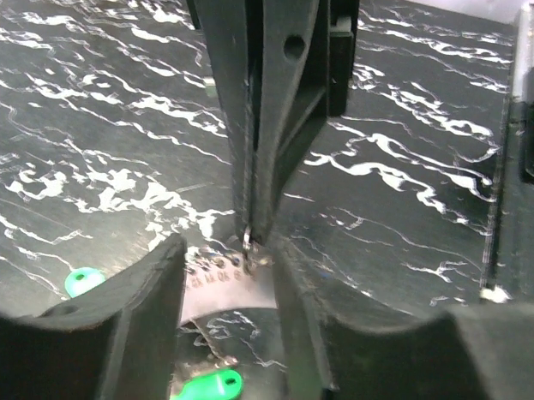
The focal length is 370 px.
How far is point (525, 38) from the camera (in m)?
0.481
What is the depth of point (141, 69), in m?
0.404
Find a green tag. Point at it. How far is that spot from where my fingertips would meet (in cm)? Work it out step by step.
Where the fingertips would meet: at (228, 242), depth ≈ 14.9 cm
Green tag: at (212, 385), depth ≈ 20.2 cm
Forward = object depth − fingertip depth = 20.2 − 14.9 = 5.3 cm
Right of the fingertips ≈ -1.0 cm
Down from the fingertips ≈ 8.5 cm
Total distance = √(forward² + right² + down²) = √(5.3² + (-1.0)² + 8.5²) = 10.1 cm
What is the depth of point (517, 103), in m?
0.389
